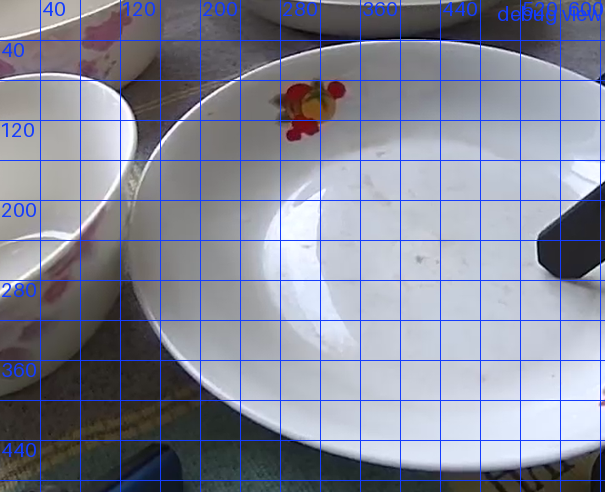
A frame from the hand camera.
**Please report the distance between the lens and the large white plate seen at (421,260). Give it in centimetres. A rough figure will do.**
19 cm

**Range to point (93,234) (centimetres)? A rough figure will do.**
15 cm

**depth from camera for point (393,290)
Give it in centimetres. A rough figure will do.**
19 cm

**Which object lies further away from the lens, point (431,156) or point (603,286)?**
Point (431,156)

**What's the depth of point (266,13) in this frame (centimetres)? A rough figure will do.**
31 cm

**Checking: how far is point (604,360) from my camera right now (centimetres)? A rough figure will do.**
16 cm

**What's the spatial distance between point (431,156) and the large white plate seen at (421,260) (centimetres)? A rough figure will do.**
6 cm

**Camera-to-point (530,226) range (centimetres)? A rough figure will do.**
20 cm

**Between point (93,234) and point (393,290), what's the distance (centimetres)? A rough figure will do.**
9 cm

